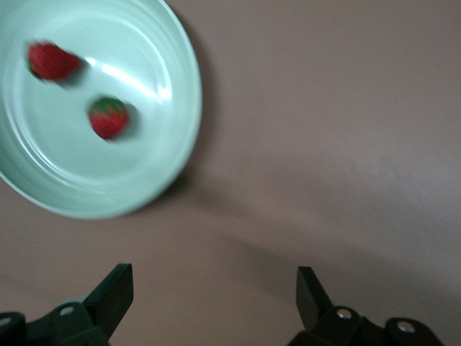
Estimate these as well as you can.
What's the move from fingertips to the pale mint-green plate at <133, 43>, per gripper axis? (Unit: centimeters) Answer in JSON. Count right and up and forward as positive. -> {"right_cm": -7.2, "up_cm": 16.6, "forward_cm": 8.0}
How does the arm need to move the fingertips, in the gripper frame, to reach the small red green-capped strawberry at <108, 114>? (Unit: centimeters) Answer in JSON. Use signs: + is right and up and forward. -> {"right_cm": -8.7, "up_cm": 10.5, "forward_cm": 6.1}
